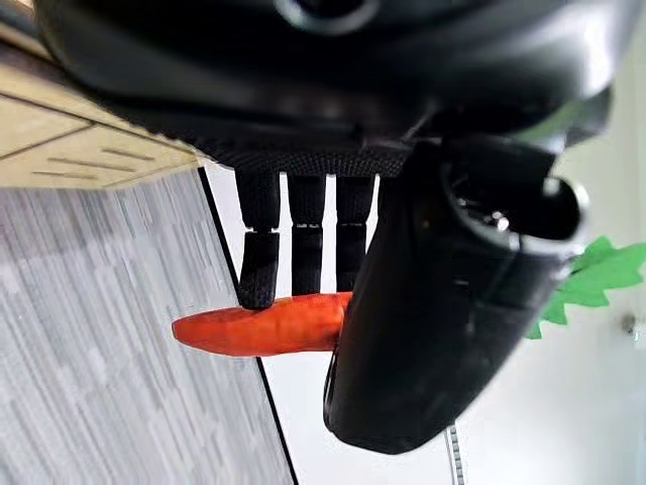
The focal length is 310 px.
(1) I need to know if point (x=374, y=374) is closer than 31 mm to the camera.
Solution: No
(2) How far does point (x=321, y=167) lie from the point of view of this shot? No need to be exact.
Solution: Roughly 8 cm.
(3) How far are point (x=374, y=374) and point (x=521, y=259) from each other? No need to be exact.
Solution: I'd say 4 cm.
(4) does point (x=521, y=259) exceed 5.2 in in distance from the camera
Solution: No
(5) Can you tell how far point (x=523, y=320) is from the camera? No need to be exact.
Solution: The depth is 7 cm.
